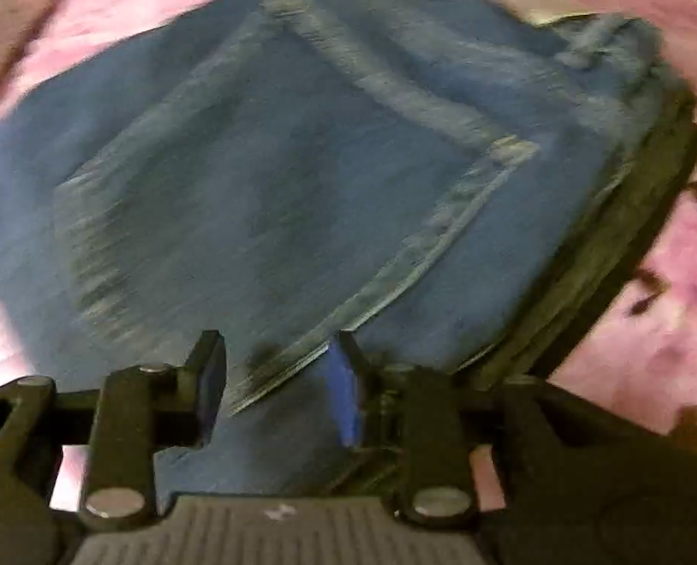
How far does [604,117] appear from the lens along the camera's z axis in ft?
0.638

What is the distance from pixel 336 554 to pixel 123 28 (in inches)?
20.94

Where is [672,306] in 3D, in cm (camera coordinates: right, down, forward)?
(17.1, 1.6, 26.0)

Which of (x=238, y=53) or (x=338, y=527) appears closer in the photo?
(x=338, y=527)

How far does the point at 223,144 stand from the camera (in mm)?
246

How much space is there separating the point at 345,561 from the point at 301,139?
209 mm

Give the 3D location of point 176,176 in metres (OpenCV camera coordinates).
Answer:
(-0.078, -0.048, 0.243)

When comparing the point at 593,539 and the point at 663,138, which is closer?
the point at 593,539

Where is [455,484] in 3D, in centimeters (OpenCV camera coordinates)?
(1.5, 2.7, 7.1)

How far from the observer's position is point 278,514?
64 mm

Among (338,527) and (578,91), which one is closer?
(338,527)

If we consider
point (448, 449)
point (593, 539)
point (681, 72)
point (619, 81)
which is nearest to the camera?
point (593, 539)

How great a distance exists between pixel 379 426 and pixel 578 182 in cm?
13.0

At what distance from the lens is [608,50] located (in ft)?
0.669

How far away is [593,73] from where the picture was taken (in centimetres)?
20.4

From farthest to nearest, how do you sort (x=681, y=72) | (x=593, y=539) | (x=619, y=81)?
(x=681, y=72)
(x=619, y=81)
(x=593, y=539)

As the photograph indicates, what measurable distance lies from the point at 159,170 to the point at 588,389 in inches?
9.05

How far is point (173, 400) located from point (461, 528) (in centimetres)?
5.9

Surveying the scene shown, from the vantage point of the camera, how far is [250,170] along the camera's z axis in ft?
0.786

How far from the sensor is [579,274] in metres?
0.220

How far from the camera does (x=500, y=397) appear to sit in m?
0.097

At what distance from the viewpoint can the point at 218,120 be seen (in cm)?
25.0

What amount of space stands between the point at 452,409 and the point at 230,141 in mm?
190
